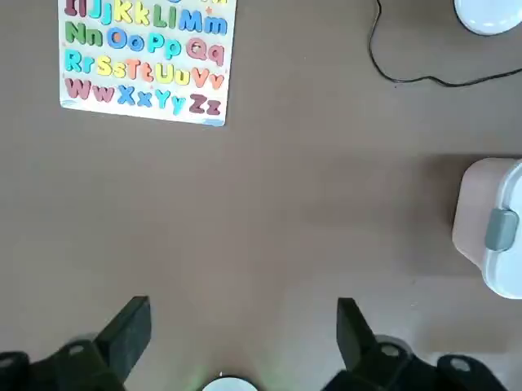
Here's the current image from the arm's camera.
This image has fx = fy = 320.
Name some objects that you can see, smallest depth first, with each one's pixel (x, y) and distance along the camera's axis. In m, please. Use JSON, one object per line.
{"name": "white round object", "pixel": [487, 230], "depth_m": 0.496}
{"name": "colorful alphabet board", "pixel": [162, 59], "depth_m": 0.553}

